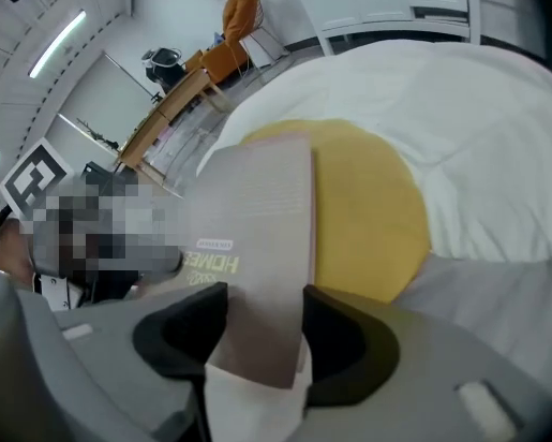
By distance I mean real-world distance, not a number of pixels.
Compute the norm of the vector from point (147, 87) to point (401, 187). 200.0 inches
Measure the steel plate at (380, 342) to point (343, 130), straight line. I can't spot any steel plate.
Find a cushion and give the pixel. (371, 200)
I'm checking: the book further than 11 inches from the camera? no
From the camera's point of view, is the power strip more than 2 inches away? I can't see the power strip here.
